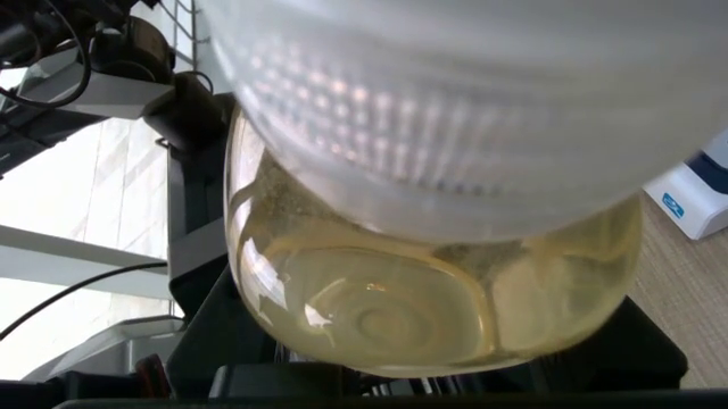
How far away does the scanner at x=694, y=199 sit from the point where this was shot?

0.236 m.

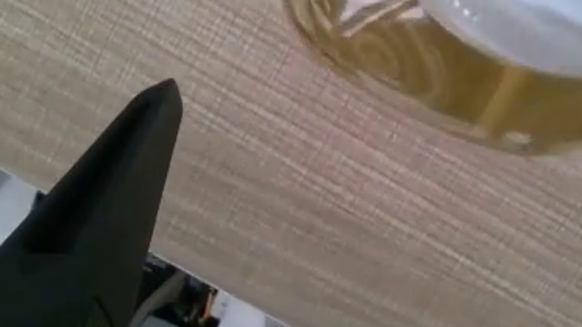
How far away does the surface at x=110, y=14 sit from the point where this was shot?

0.221 m.

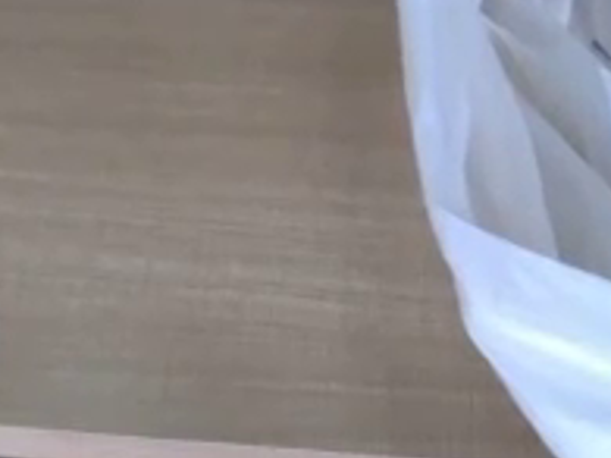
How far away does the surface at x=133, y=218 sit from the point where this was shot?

0.463 m.

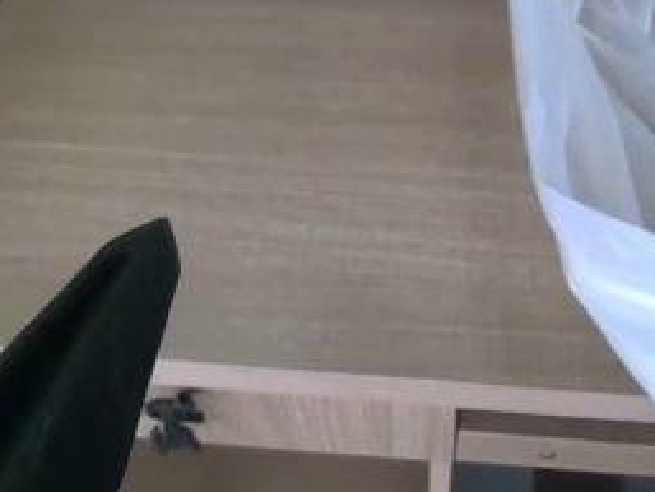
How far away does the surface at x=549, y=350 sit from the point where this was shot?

0.397 m.

